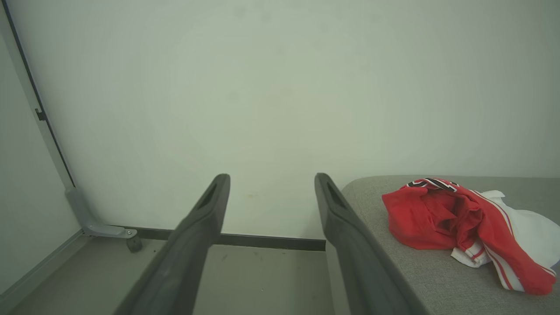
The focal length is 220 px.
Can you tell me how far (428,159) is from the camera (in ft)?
1.814

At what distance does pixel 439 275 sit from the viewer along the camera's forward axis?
0.264 meters

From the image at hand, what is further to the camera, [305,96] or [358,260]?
[305,96]

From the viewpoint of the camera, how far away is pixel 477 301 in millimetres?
227

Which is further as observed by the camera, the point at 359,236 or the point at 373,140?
the point at 373,140

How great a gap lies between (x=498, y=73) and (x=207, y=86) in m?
0.677

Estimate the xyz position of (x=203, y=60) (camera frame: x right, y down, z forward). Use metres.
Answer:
(-0.189, -0.280, 0.522)

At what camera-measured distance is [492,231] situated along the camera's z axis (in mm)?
239

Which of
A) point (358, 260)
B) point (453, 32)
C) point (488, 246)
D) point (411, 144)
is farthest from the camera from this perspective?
point (411, 144)

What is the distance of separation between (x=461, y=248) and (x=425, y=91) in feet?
1.237

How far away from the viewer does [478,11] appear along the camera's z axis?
1.344ft

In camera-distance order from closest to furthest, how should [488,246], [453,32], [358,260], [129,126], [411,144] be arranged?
[358,260] → [488,246] → [453,32] → [411,144] → [129,126]

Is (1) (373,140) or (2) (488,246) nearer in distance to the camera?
(2) (488,246)

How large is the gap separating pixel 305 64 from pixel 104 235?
86.2cm

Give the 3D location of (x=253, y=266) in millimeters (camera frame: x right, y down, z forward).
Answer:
(-89, 297, 691)

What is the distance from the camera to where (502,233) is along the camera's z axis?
9.25 inches

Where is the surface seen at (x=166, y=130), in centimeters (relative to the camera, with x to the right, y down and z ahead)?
(-32.8, -12.5, 61.4)

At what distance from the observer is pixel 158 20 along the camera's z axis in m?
0.494

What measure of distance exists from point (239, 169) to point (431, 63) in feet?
1.768

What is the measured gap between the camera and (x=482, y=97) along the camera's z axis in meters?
0.474

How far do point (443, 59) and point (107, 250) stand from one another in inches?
45.27

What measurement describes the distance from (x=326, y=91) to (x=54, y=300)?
95.4 centimetres

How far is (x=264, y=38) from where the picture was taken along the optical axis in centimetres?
48.6
